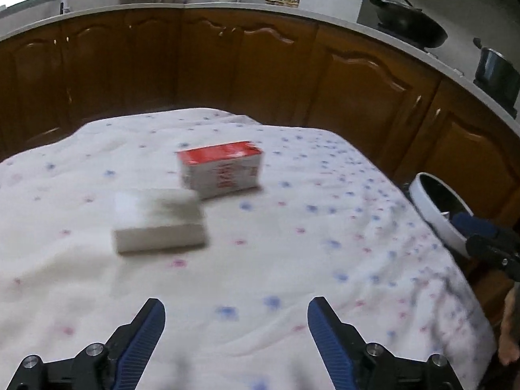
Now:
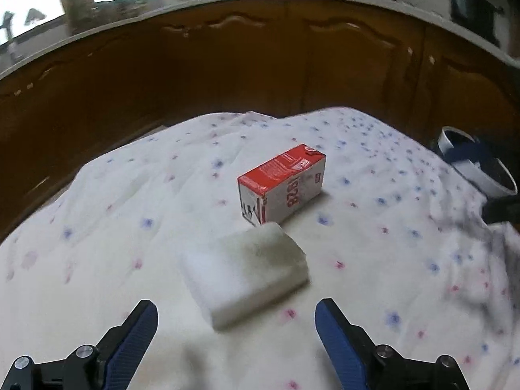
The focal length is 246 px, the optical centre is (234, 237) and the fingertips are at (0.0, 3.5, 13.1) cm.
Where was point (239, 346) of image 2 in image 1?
[128, 271]
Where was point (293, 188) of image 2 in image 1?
[226, 172]
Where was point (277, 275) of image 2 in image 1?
[171, 224]
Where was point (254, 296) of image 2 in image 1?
[148, 234]
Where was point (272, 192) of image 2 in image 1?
[201, 168]
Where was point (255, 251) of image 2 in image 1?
[166, 203]
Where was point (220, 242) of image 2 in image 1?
[146, 191]
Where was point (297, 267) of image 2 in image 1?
[191, 225]
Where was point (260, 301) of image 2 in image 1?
[155, 242]
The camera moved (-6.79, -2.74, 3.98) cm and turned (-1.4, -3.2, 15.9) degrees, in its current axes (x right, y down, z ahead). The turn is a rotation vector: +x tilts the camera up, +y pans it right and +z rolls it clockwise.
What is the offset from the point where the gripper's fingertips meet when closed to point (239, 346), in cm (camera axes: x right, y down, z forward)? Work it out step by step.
In image 1: (128, 271)
Lens distortion: too large to triangulate
Estimated depth ≈ 15.3 cm
Right of the camera ≈ 0.4 cm
Down from the camera ≈ 7.3 cm
Offset = (right, down, depth) - fingertips = (0.4, 7.3, 15.3) - (0.0, 3.5, 13.1) = (0.4, 3.8, 2.2) cm
Between the fingers? no
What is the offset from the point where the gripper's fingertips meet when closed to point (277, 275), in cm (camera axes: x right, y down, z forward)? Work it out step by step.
In image 1: (171, 224)
Lens distortion: small
Corrected for the turn = (171, 224) rotated by (1.4, 3.2, -15.9) degrees = (183, 234)
Parallax in x = 183 - 277 = -94 px
Pixels from centre = 183 - 234 = -51 px
Depth = (focal length × move right - pixels from centre × move ahead) / parallax = (246 × (-6.79) - (-51) × 3.98) / (-94) = (-1670.34 - (-202.98)) / (-94) = -1467.36 / (-94) = 15.6 cm
Right of the camera = (x - centre x) × depth / focal length = (277 - 234) × 15.6 / 246 = 2.7 cm
Down from the camera = (y - centre y) × depth / focal length = (275 - 237) × 15.6 / 246 = 2.4 cm
Offset = (right, down, depth) - fingertips = (2.7, 2.4, 15.6) - (0.0, 3.5, 13.1) = (2.7, -1.1, 2.5) cm
Between the fingers? no
